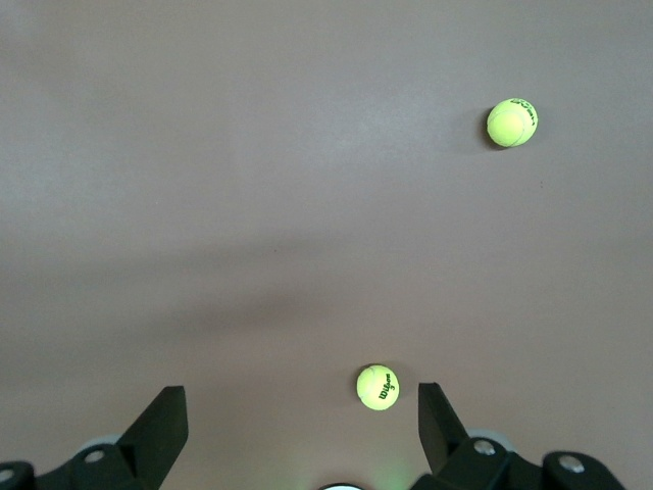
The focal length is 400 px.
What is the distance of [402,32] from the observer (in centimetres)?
57.7

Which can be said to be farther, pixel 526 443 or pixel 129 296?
pixel 526 443

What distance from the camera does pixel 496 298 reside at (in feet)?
2.146

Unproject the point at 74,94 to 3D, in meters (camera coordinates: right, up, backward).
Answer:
(-0.380, 0.228, -0.586)

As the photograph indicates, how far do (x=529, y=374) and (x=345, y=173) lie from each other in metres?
0.470

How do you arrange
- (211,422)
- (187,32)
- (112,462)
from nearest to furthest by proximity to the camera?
(112,462) → (187,32) → (211,422)

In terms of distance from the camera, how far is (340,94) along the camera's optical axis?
0.592 meters

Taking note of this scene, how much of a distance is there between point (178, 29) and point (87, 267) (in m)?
0.397

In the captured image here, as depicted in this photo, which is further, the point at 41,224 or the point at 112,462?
the point at 41,224

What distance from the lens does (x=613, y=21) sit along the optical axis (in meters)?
0.577

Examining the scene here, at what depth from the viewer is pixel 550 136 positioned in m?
0.607

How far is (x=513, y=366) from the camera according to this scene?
26.67 inches

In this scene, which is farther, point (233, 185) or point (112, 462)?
point (233, 185)

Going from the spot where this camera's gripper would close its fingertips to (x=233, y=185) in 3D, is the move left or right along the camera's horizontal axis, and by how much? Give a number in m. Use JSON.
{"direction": "left", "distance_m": 0.138}

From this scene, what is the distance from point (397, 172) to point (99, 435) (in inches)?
26.91

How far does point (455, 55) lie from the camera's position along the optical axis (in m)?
0.584

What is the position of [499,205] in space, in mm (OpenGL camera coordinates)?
(271, 65, -626)

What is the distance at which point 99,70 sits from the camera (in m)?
0.580

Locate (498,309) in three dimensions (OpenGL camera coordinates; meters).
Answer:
(0.284, -0.106, -0.658)

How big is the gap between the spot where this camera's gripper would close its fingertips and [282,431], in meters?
0.596

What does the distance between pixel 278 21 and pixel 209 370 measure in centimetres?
56.1

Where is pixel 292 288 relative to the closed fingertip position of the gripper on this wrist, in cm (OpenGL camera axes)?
(-4.9, -0.8, -48.2)

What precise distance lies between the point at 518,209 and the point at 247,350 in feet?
1.640

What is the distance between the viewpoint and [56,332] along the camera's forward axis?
653 mm

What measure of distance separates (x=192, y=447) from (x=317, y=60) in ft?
2.234

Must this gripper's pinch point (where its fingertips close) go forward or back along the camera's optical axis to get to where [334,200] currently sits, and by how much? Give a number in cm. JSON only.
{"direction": "forward", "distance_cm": 45.7}

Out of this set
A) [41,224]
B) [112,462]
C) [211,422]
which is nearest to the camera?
[112,462]
